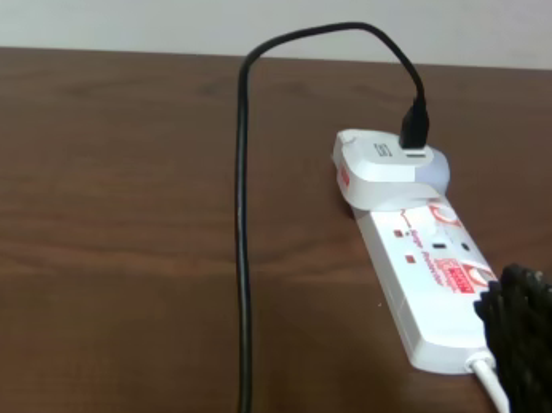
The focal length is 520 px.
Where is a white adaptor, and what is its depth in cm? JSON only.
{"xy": [433, 270], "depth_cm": 29.9}
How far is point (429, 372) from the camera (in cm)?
26.8
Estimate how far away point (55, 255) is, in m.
0.328
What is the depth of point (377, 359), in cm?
27.5
